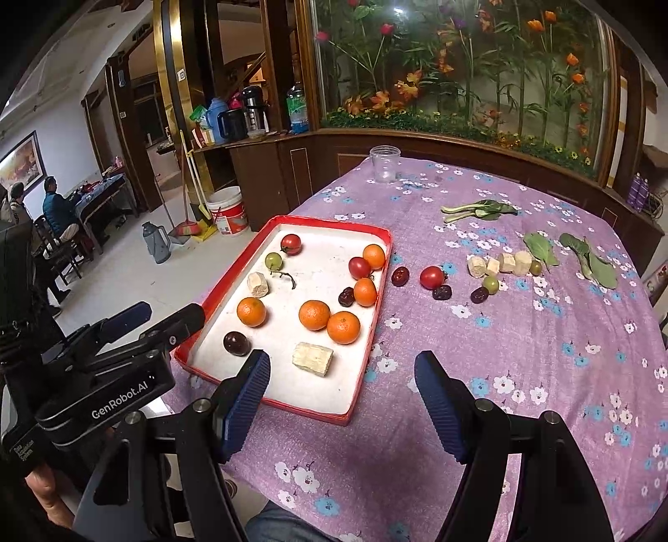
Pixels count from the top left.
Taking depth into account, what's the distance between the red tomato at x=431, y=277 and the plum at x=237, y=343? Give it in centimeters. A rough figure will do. Roughly 25 centimeters
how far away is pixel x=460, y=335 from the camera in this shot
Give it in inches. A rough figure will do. Roughly 11 inches
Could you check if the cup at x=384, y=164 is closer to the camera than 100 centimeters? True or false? True
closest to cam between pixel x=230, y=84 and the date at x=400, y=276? The date at x=400, y=276
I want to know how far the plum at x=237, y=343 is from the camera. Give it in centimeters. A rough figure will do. Roughly 26 centimeters
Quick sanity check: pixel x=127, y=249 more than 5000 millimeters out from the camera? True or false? False
